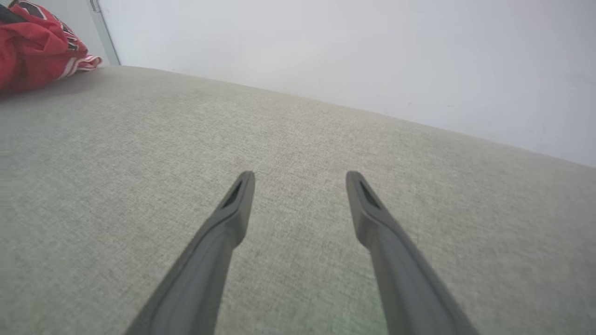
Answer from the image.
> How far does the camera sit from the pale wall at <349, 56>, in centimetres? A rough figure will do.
Approx. 45 centimetres.
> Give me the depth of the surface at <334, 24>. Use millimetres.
Approx. 436 millimetres.
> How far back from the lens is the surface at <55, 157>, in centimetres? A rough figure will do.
Approx. 18 centimetres.
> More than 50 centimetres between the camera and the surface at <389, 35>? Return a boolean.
False
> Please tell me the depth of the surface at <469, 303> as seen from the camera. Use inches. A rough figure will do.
Approx. 4 inches.
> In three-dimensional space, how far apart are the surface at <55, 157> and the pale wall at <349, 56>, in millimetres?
Approx. 464 millimetres.
